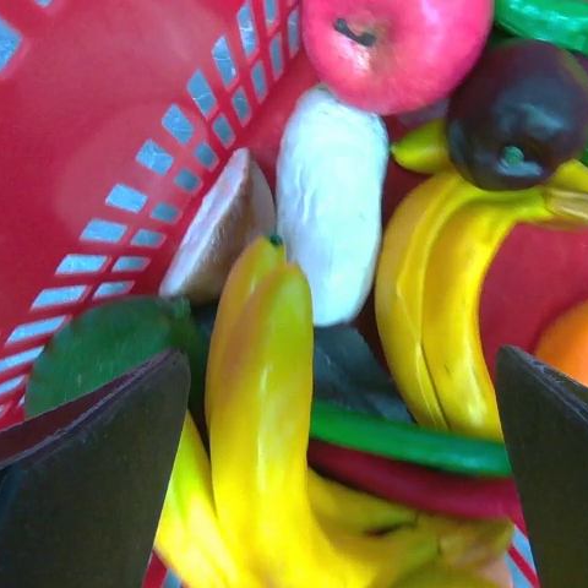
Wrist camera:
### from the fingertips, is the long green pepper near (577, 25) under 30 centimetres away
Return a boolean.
True

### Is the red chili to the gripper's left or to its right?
right

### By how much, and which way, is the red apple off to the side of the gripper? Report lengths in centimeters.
right: 2.1

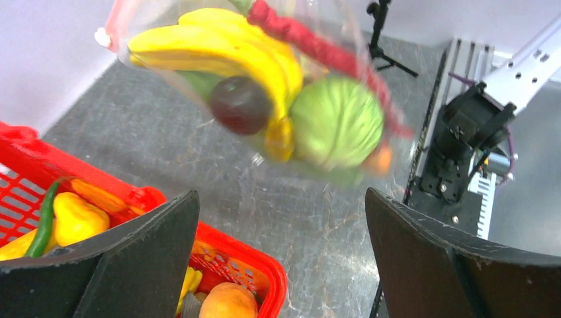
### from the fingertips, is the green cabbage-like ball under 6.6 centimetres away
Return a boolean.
False

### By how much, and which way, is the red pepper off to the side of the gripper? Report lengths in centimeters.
left: 1.0

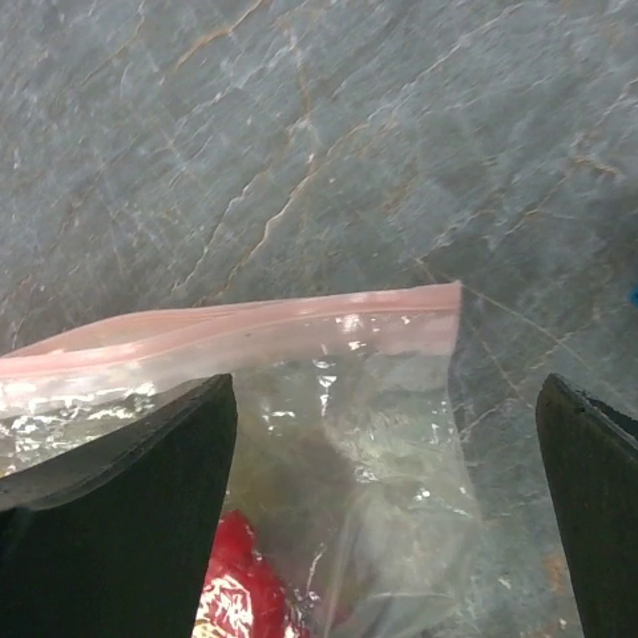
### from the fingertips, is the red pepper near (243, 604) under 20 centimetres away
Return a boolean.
True

